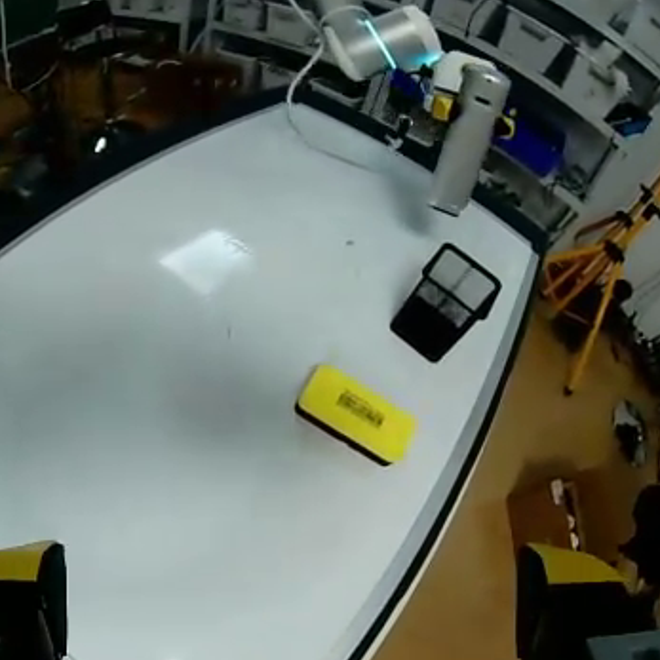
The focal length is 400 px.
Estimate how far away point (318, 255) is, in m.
0.484
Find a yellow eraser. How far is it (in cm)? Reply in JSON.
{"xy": [354, 415], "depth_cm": 36.1}
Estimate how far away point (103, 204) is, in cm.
46.4
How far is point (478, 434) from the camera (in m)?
0.410
